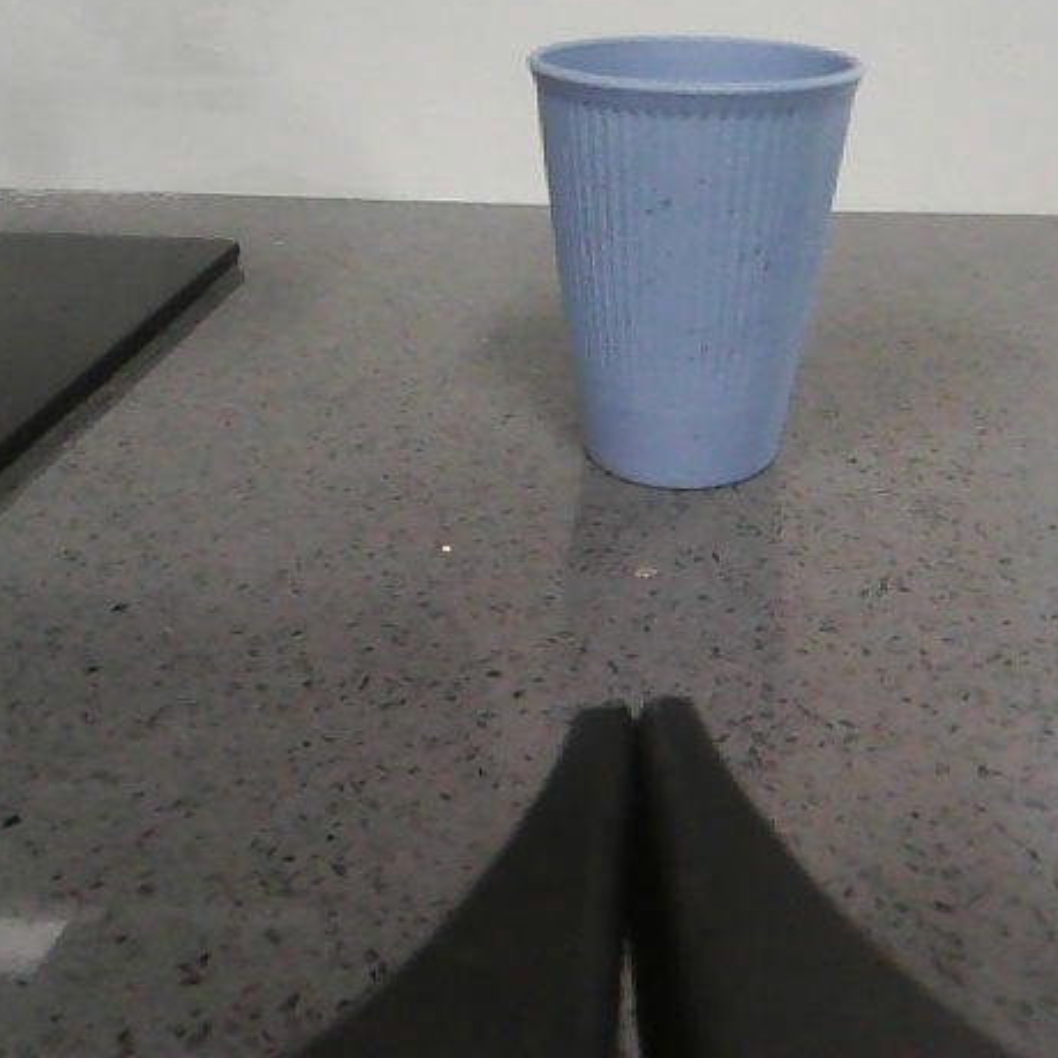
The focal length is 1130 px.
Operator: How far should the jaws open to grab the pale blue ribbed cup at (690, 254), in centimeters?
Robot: ~6.7 cm
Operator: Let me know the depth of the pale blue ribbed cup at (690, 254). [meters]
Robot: ~0.265 m
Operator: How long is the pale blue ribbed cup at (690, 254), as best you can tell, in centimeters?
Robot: ~12.5 cm
